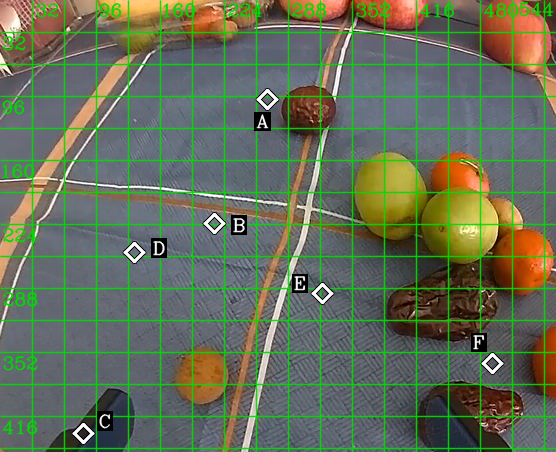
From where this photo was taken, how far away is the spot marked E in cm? 17.3 cm
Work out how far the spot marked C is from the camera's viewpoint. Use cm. 6.7 cm
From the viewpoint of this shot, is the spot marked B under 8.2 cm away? no
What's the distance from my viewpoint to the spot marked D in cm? 20.0 cm
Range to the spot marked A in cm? 25.2 cm
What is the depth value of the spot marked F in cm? 14.2 cm
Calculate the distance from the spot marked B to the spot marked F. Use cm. 17.0 cm
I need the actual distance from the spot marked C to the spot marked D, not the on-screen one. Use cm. 14.2 cm
